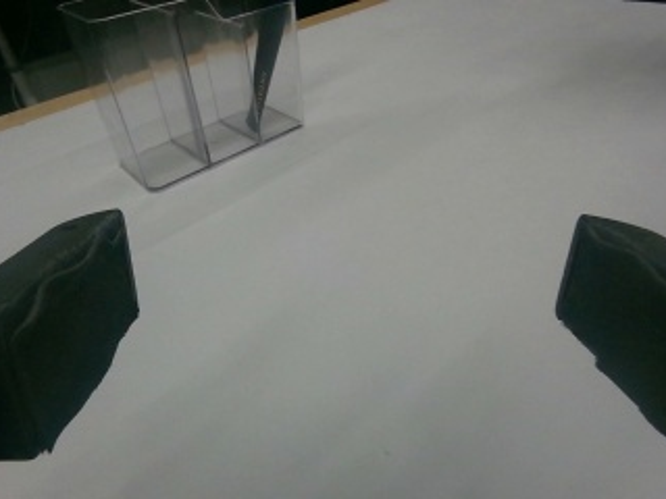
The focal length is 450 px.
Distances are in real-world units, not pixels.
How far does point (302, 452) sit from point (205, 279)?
102 mm

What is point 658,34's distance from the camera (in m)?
0.47

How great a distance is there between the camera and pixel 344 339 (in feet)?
0.62

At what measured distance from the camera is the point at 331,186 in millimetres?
282

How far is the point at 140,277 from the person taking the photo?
0.738 feet

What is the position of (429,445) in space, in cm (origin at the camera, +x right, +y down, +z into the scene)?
(3.3, 6.7, 15.4)

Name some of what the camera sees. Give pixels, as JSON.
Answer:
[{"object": "clear organizer", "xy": [186, 88]}]

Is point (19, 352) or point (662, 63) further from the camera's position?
point (662, 63)

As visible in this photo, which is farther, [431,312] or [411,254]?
[411,254]

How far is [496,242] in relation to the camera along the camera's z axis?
23.4 centimetres

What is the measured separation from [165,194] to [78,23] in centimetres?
10.3

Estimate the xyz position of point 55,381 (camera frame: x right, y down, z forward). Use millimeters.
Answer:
(-43, 20, 68)

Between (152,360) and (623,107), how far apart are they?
37.1 cm

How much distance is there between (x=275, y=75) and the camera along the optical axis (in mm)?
302

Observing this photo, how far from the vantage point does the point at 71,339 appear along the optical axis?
7.1 centimetres

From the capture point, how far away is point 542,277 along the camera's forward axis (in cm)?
21.3

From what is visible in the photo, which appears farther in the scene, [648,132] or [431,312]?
[648,132]

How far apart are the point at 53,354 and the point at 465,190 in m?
0.24
